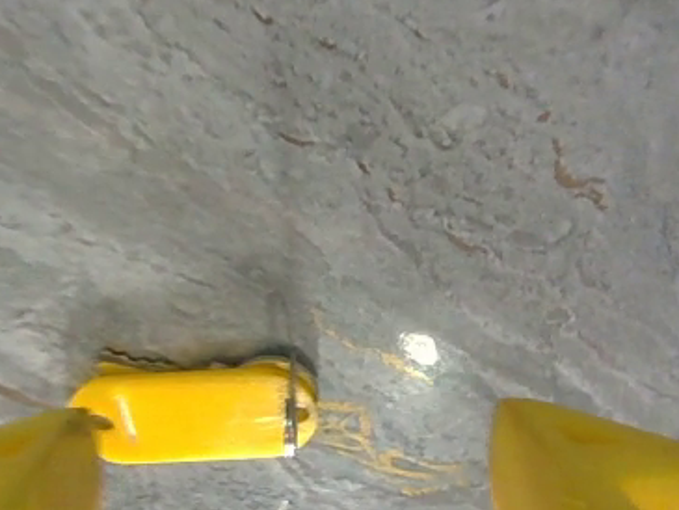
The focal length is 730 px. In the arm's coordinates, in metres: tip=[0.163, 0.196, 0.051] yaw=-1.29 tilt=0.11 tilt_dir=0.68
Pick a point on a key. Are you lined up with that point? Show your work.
Key: pixel (196, 412)
Spot straight below the gripper: (302, 286)
Error right in the picture ≈ -0.020 m
Error up in the picture ≈ -0.025 m
Picture right, in the arm's axes = (cos(yaw), sin(yaw)) = (cos(-1.29), sin(-1.29)) = (0.277, -0.961)
Picture up, in the arm's axes = (-sin(yaw), cos(yaw)) = (0.961, 0.277)
Move = error right × picture right + error up × picture up = -0.020 × (0.277, -0.961) + (-0.025) × (0.961, 0.277) = (-0.030, 0.012) m
Goal = tip + move = (0.163, 0.196) + (-0.030, 0.012) = (0.133, 0.208) m
Length of the move = √((-0.030)² + 0.012²) = 0.032 m
Lined up (within 0.02 m)? 0.032 ≥ 0.02, so no
